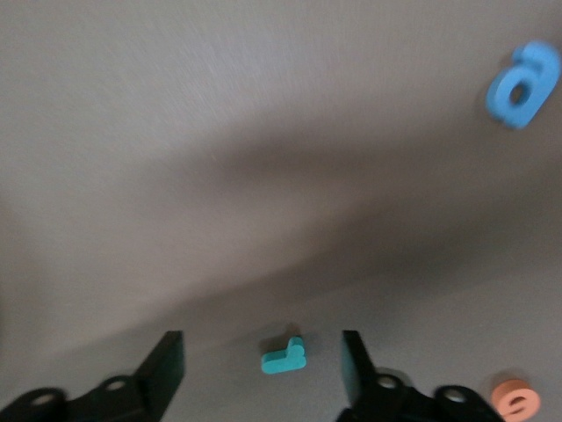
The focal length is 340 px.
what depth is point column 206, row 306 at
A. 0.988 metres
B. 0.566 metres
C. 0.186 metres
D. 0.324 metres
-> C. 0.186 metres
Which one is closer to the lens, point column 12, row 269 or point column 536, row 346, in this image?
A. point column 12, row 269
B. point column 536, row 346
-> A. point column 12, row 269
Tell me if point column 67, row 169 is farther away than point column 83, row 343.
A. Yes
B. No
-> B. No
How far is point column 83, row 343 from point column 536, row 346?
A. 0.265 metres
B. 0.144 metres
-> A. 0.265 metres
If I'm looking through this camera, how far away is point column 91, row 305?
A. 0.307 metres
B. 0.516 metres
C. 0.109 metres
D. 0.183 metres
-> D. 0.183 metres
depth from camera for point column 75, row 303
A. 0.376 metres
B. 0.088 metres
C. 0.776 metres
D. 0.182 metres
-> D. 0.182 metres
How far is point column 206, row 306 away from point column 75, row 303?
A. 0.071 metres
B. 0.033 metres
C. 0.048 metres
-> A. 0.071 metres
